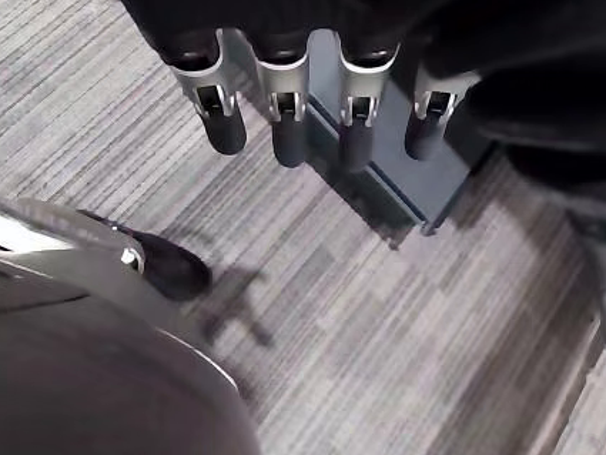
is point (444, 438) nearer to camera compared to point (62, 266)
no
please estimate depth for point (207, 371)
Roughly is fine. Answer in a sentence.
The depth of point (207, 371) is 20 cm.
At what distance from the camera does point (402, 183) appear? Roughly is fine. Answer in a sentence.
The camera depth at point (402, 183) is 51 cm.
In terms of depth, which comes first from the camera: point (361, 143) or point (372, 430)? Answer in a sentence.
Looking at point (361, 143) and point (372, 430), what sits nearer the lens is point (361, 143).
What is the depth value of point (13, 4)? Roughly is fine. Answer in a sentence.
The z-distance from the camera to point (13, 4) is 55 cm.
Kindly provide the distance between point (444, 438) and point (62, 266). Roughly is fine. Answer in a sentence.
Going straight from point (444, 438) to point (62, 266) covers 61 cm.
